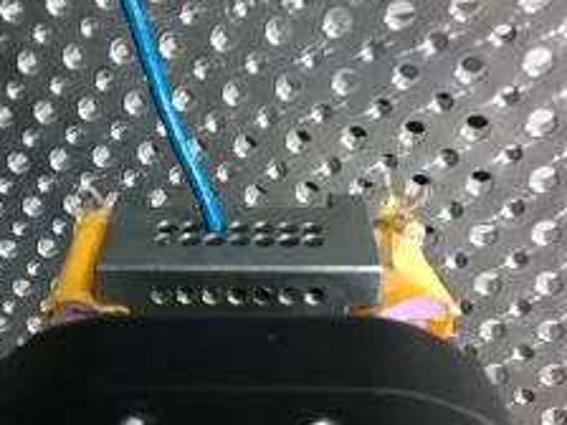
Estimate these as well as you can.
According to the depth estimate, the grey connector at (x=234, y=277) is 11 cm from the camera.
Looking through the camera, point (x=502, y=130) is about 25 cm away.
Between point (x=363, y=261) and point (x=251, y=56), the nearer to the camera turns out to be point (x=363, y=261).
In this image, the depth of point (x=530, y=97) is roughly 24 cm.
